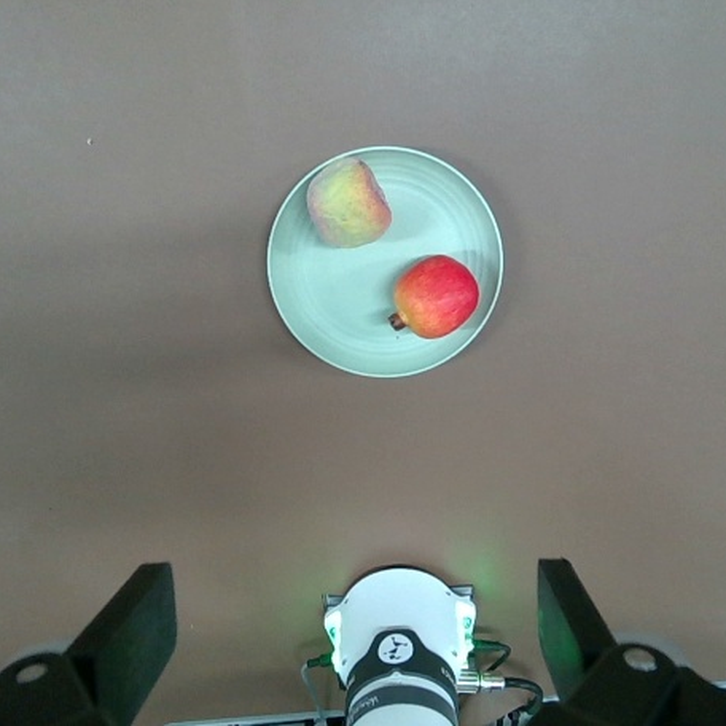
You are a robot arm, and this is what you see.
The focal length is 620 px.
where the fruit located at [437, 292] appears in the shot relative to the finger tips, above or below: above
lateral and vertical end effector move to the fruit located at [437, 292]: 50 millimeters right / 63 millimeters up
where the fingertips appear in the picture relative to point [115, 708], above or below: above
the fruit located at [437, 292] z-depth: 544 millimeters
